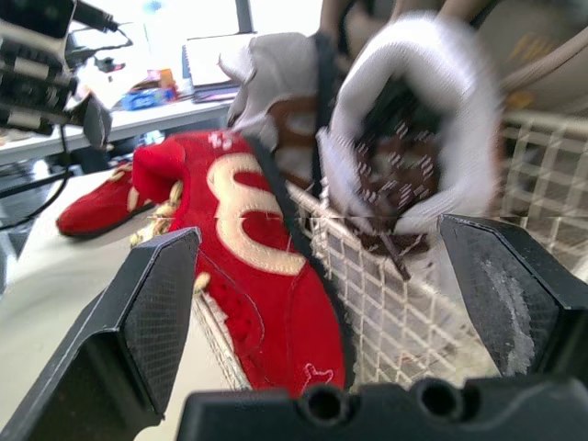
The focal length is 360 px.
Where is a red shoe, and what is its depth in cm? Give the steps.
Pixel: (105, 209)
Opposite edges: (92, 191), (112, 228)
Size in pixels = √((112 - 92)² + (228 - 191)²) = 42 px
Real size ≈ 5.8 cm
Distance from the camera = focal length · real size / size in pixels = 360 · 5.8 / 42 = 49.7 cm
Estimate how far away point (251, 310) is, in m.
0.162
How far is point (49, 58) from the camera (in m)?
0.251
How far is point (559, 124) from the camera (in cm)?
13.0
